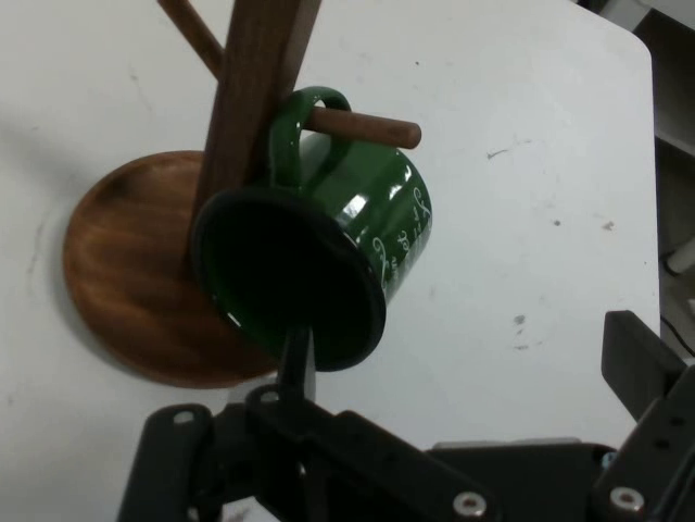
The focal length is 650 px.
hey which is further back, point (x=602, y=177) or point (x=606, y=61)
Comparing point (x=602, y=177) with point (x=606, y=61), the object at greater depth is point (x=606, y=61).
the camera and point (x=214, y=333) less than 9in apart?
No
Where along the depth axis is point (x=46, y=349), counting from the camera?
The z-distance from the camera to point (x=46, y=349) is 12.5in.
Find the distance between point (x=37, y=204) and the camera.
Point (x=37, y=204) is at a depth of 14.1in.
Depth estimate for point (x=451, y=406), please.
Relative to the camera, point (x=451, y=406) sits at a depth of 14.8in.
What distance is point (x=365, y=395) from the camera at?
From the viewpoint of this photo, point (x=365, y=395) is 14.2in away.
